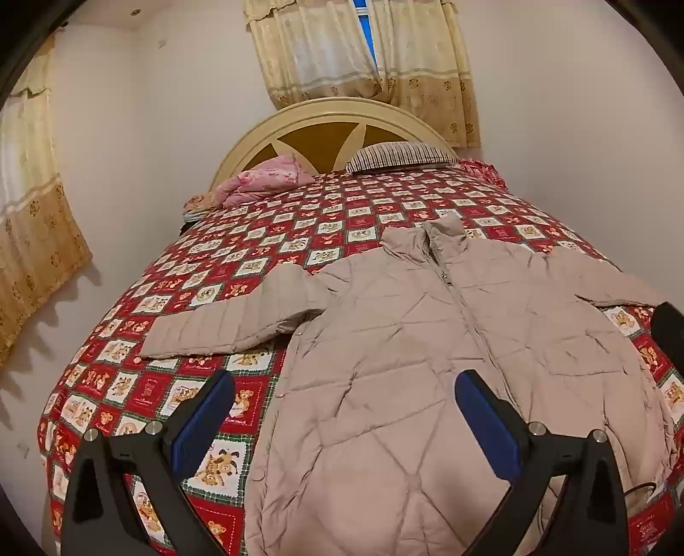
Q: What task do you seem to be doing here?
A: Probably folding a jacket
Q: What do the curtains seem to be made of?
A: Thin fabric
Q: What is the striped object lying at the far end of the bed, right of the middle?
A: It is a pillow.
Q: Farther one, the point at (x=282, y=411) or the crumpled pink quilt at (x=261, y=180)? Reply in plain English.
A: the crumpled pink quilt at (x=261, y=180)
